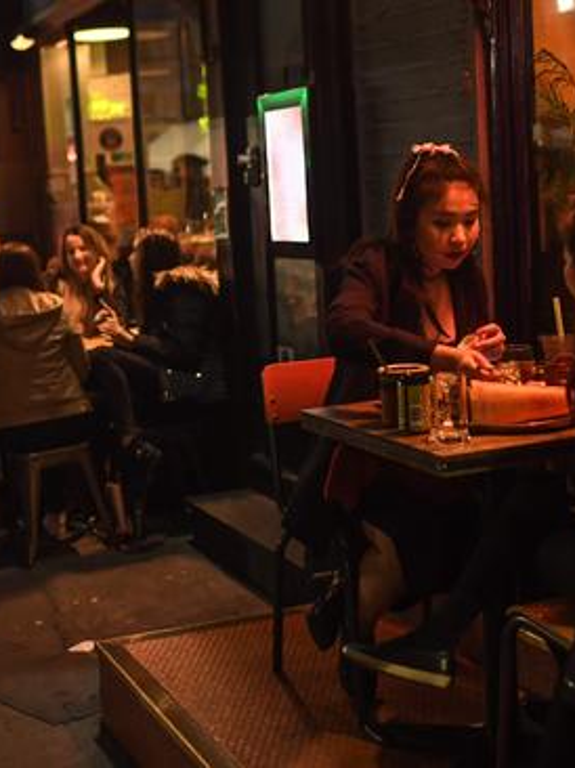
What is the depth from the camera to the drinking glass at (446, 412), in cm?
391.0
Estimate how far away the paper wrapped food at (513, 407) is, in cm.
388.3
